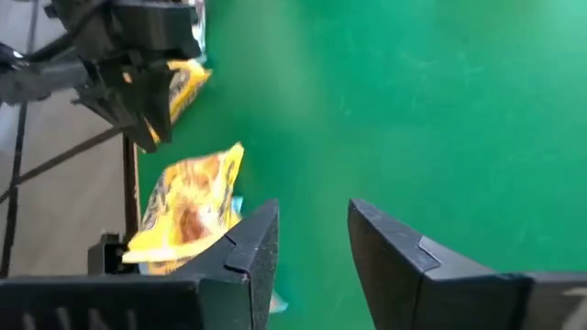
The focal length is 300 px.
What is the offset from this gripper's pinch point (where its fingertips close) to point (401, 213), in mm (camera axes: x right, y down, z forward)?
(100, 30, 189)

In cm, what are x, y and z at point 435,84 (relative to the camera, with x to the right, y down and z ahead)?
(16.0, -8.9, 32.9)

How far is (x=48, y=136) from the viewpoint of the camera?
2056 millimetres

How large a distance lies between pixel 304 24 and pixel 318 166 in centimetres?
21.6

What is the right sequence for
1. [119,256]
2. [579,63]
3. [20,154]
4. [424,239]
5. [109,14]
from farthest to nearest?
[20,154] > [119,256] > [579,63] > [109,14] > [424,239]

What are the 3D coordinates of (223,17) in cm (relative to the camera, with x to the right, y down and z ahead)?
(-11.0, -23.9, 48.2)

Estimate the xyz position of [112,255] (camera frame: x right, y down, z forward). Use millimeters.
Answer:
(-214, 108, 355)

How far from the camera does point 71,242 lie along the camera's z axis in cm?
164.9

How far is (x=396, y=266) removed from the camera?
0.068 meters

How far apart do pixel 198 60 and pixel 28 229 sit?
2.073 m

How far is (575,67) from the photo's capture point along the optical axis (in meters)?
0.287

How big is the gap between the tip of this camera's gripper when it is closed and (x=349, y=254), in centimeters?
21.1

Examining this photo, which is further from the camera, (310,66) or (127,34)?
(310,66)

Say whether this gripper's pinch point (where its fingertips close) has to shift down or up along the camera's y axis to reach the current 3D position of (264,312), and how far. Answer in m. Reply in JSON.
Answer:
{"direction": "down", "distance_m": 0.021}

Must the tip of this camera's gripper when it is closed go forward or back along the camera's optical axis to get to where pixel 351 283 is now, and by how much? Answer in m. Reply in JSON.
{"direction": "forward", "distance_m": 0.183}

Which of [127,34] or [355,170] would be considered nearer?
[127,34]

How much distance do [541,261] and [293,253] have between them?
0.729 feet

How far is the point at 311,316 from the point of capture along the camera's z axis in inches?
11.62

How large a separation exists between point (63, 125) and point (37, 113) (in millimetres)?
382

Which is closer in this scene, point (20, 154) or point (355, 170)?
point (355, 170)

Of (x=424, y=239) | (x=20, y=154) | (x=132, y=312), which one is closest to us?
(x=132, y=312)

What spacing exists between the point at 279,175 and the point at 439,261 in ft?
0.982

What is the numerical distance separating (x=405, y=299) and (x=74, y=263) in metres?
2.002

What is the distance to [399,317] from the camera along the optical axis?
6.8 cm

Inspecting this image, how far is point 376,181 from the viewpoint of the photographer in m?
0.317

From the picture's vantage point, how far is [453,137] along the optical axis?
1.000 feet

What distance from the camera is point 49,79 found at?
205 mm
